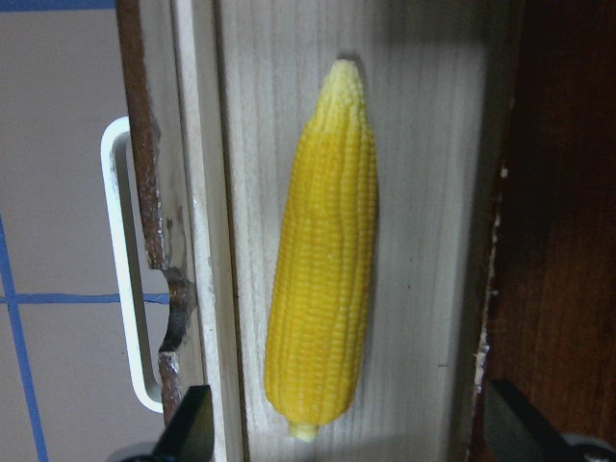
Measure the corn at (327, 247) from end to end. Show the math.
Actual size ≈ 18.7 cm
Edges: (301, 438), (353, 64)
Size in pixels = √((353 − 301)² + (438 − 64)²) = 378 px
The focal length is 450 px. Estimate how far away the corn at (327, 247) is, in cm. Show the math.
Distance = focal length × actual size ÷ size in pixels = 450 × 18.7 ÷ 378 = 22.3 cm
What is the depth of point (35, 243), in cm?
38.7
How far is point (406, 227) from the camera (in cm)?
22.5
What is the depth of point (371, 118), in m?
0.210
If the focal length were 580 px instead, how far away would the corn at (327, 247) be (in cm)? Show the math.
Distance = focal length × actual size ÷ size in pixels = 580 × 18.7 ÷ 378 = 28.7 cm
